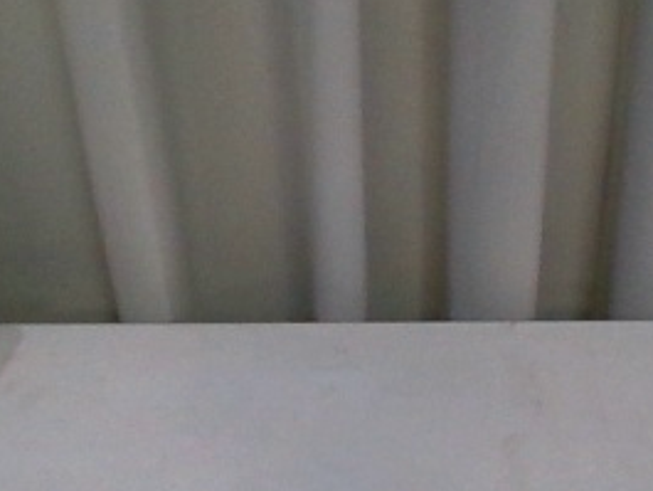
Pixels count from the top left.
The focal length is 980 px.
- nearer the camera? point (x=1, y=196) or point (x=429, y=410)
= point (x=429, y=410)
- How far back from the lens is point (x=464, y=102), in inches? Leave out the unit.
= 23.5
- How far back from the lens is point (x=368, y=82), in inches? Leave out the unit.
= 24.1
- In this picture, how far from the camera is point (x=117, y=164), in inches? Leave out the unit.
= 24.9
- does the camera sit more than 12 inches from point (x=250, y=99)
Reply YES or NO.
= YES
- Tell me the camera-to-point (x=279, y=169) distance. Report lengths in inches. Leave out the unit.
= 25.8
